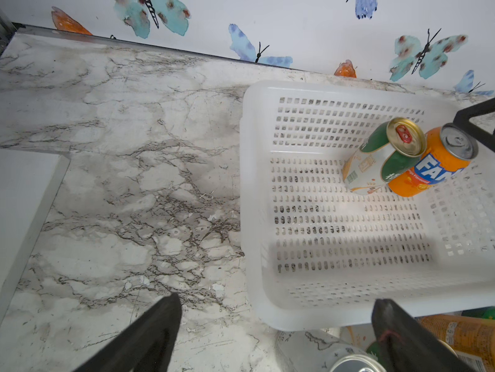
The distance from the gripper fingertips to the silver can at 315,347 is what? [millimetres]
97 mm.
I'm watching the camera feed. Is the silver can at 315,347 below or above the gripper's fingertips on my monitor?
Below.
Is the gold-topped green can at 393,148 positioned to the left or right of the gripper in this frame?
Right.
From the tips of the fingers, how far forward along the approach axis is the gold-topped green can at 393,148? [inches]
7.0 in.
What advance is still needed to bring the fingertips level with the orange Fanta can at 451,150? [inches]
7.3 in.
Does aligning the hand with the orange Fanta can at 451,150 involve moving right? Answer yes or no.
Yes.
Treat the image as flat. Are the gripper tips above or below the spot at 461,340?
Above.
